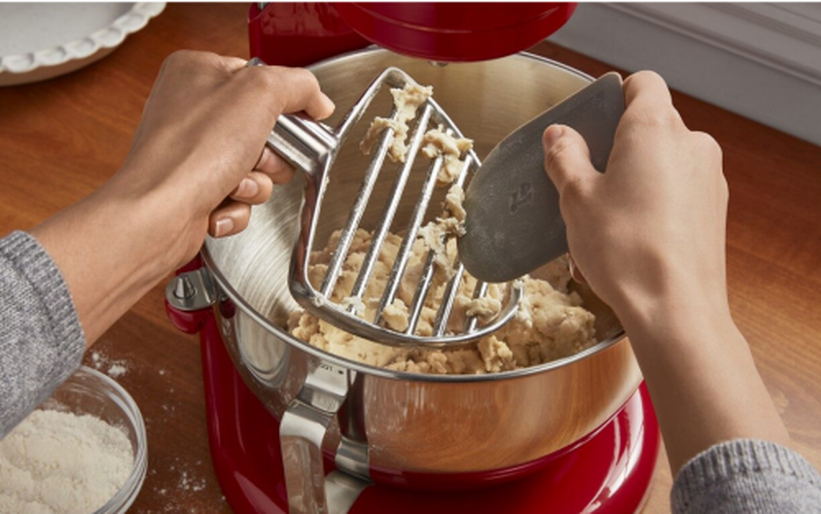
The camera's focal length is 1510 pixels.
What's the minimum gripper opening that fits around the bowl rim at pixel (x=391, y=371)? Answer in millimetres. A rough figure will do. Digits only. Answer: 192
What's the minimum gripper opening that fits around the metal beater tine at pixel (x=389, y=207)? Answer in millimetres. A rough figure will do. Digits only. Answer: 7
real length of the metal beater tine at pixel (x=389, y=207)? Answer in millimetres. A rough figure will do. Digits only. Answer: 118
